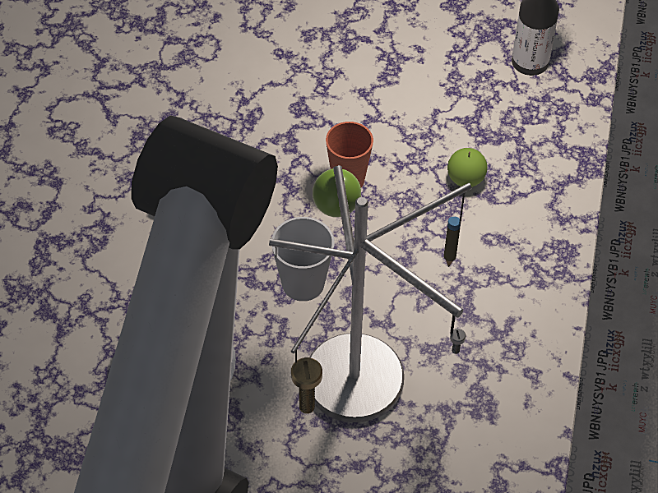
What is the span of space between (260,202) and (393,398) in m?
0.664

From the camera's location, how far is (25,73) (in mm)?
2493

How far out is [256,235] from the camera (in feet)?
7.578

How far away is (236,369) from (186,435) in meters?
0.403

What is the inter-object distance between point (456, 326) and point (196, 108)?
0.579 meters

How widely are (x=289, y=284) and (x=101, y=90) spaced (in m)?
0.661

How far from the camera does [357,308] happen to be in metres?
1.996

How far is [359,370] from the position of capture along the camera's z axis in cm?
213.7

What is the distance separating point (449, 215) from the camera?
2334 mm

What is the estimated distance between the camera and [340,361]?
2.168 meters

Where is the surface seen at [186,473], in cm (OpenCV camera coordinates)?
(-17.3, 27.6, 183.0)

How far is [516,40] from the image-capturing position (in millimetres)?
2465

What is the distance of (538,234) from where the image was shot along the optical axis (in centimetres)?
231.5

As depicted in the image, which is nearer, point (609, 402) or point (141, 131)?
point (141, 131)

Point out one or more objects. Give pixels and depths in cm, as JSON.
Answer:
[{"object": "ball", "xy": [329, 192], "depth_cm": 202.2}]

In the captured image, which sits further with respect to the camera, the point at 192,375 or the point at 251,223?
the point at 251,223

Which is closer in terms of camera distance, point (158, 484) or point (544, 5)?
point (158, 484)

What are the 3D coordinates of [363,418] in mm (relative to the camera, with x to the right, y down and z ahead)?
(48, 242, 2117)
